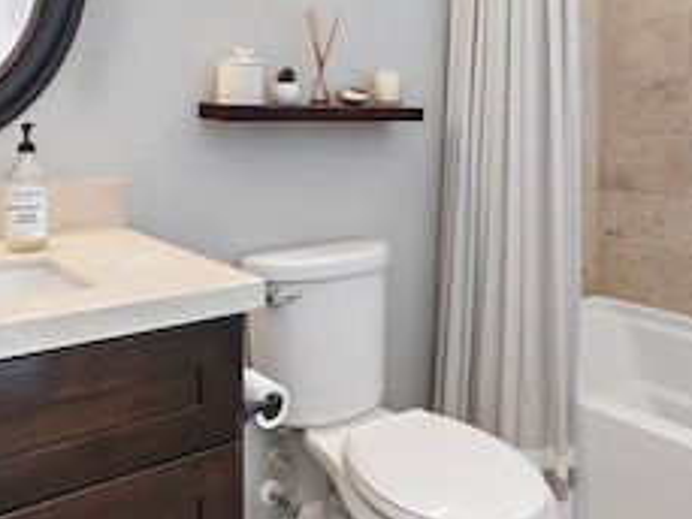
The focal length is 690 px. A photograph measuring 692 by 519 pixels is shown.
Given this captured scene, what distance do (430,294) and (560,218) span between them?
489 mm

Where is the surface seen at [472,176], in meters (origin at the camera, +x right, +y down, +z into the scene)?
(0.36, -0.26, 1.98)

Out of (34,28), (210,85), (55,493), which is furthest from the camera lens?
(210,85)

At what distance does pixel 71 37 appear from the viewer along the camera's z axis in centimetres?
136

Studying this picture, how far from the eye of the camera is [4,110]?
1.31 metres

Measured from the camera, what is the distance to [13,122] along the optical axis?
1.33m

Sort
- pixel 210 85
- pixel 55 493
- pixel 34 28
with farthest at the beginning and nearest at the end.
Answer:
pixel 210 85 > pixel 34 28 > pixel 55 493

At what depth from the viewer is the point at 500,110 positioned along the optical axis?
1.88 m

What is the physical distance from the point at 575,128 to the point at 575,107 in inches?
2.2

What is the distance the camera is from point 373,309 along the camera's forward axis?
176cm

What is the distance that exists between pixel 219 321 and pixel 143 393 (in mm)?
140

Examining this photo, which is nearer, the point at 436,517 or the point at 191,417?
the point at 191,417

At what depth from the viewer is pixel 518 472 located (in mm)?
1496

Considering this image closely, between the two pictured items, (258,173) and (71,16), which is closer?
(71,16)

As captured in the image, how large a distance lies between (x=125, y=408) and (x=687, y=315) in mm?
2004

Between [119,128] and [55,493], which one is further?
[119,128]

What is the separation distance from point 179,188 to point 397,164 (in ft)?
2.22

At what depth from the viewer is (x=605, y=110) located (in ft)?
8.17

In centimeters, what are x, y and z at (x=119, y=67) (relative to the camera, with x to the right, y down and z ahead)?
(-50, -43, 145)

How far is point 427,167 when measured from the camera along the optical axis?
206 cm

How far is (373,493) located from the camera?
1.45 m

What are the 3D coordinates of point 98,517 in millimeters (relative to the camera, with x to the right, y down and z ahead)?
(-329, 321, 980)

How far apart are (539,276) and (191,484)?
45.1 inches
